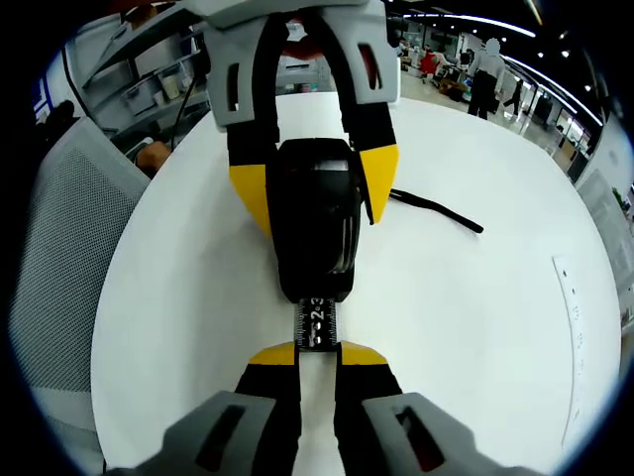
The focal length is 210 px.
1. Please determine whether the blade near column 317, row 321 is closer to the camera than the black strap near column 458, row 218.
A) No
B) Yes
B
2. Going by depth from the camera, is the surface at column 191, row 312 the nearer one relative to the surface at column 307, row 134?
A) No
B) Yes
B
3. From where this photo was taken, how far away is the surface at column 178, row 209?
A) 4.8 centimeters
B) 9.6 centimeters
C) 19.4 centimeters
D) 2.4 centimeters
C
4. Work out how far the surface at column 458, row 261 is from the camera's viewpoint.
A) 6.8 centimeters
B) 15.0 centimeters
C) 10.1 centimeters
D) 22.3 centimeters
B
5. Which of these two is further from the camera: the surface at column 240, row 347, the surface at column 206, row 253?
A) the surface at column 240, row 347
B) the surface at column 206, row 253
B
